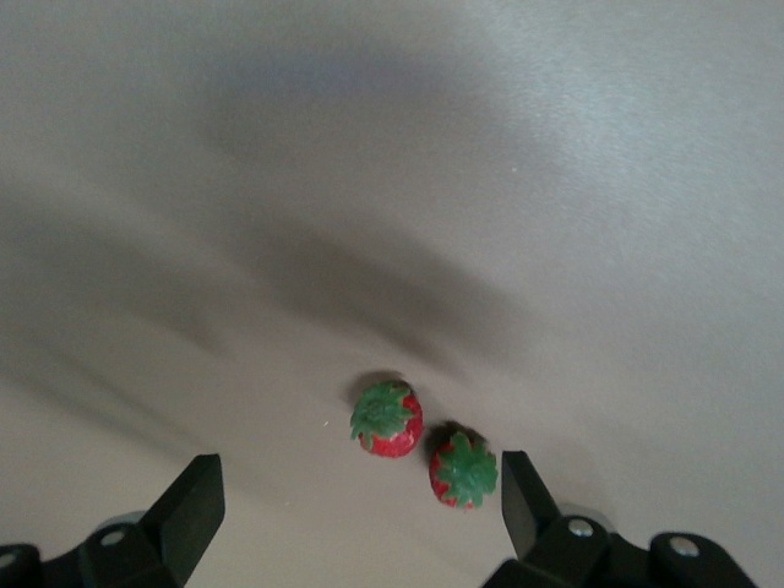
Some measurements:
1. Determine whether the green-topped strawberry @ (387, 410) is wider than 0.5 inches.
Yes
